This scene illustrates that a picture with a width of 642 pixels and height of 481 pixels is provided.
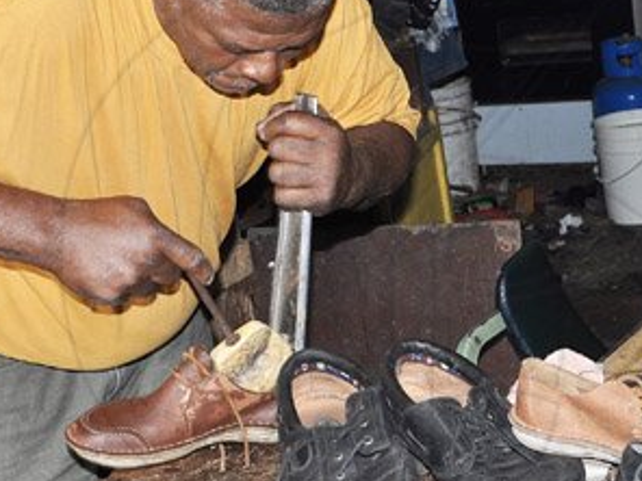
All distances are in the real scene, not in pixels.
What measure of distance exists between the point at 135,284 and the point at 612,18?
6.06 metres

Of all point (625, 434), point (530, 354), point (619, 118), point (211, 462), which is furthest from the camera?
point (619, 118)

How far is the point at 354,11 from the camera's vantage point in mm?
2911

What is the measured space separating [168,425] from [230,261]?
1.68 m

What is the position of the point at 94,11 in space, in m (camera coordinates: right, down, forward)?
(-0.44, -0.44, 2.51)

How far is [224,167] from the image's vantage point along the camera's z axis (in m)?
2.85

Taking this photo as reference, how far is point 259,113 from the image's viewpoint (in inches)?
111

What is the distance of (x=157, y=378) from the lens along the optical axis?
3.01m

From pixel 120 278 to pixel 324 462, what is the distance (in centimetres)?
48

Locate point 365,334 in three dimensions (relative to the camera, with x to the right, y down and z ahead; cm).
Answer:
(14, 29, 396)

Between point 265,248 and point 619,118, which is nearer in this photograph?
point 265,248

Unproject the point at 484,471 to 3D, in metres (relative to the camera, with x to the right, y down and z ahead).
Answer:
(0.27, 0.38, 2.12)

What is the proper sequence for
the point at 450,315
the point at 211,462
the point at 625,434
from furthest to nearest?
1. the point at 450,315
2. the point at 211,462
3. the point at 625,434

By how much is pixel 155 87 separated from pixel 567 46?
591 cm

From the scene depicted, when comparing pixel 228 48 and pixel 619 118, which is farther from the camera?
pixel 619 118

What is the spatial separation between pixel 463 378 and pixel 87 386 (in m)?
0.94

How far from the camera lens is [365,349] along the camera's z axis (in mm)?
3971

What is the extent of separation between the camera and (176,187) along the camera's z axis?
2698mm

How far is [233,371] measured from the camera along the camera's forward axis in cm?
247

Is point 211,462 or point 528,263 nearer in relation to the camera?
point 211,462

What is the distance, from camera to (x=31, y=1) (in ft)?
7.91

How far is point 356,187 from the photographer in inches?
108

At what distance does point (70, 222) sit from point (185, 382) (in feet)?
1.24
